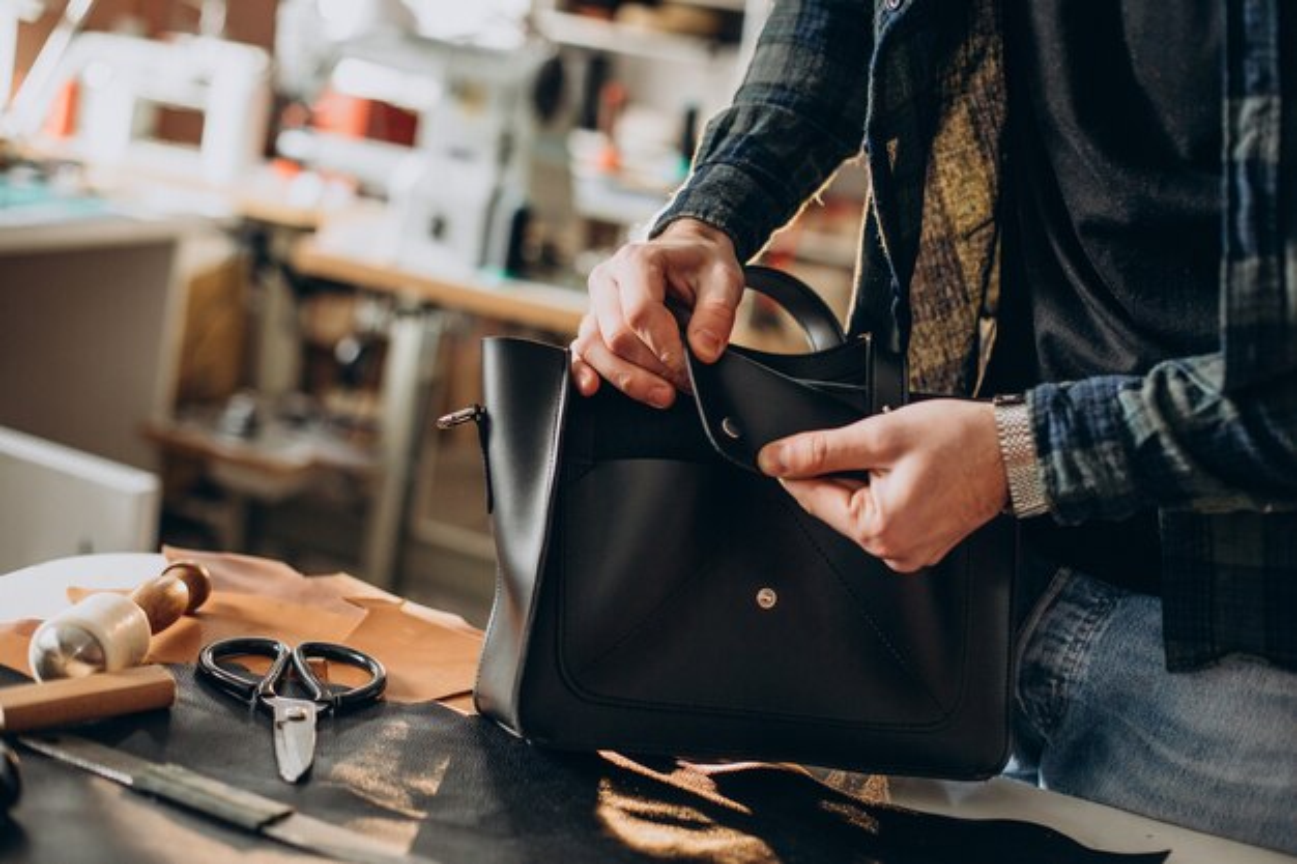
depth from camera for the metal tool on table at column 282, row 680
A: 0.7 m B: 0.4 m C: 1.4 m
C
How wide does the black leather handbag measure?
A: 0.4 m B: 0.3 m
A
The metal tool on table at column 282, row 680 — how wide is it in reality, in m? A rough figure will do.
0.1 m
